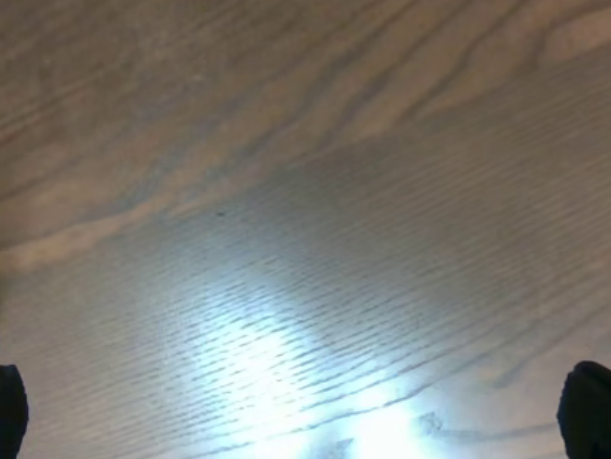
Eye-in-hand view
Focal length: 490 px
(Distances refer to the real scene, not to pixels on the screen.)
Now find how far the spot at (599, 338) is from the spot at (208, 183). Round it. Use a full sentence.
Going straight from the spot at (208, 183) to the spot at (599, 338) covers 26 cm.

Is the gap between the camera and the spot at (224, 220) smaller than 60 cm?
Yes

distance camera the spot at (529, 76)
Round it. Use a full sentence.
From the look of it, the spot at (529, 76) is 26 cm from the camera.

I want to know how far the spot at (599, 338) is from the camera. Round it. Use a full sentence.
The distance between the lens and the spot at (599, 338) is 30 cm.

